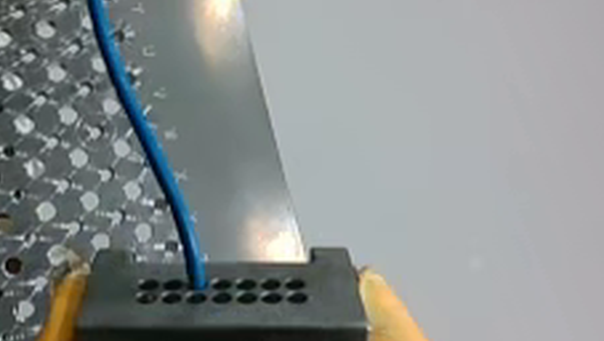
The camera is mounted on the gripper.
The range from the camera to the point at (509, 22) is 43.7 centimetres.
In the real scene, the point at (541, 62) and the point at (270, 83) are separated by 15.0 centimetres, point to point.
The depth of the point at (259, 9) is 39.1 centimetres.
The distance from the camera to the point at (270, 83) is 39.1 centimetres.
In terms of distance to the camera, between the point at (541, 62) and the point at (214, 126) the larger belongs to the point at (541, 62).
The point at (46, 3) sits 35.1 centimetres from the camera.
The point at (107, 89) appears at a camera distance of 35.7 centimetres.
